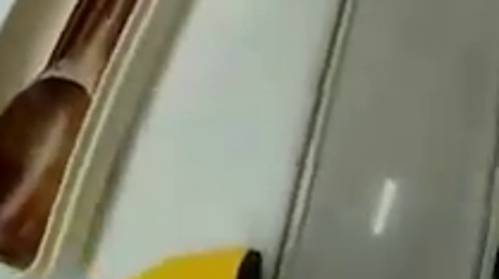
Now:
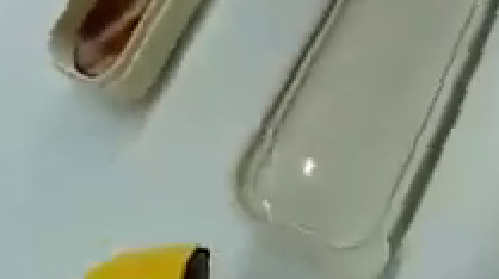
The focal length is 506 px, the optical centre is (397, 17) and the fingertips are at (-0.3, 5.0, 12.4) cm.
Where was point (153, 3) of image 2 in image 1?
[78, 143]
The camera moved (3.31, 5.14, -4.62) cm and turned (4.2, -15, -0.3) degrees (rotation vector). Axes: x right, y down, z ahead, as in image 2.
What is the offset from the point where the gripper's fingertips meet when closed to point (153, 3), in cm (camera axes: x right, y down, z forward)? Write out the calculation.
In image 1: (78, 143)
Lens distortion: too large to triangulate
Estimated depth ≈ 16.7 cm
Right of the camera ≈ -8.7 cm
Down from the camera ≈ -0.5 cm
Offset = (right, down, depth) − fingertips = (-8.7, -0.5, 16.7) − (-0.3, 5.0, 12.4) = (-8.4, -5.5, 4.3) cm
Between the fingers? no
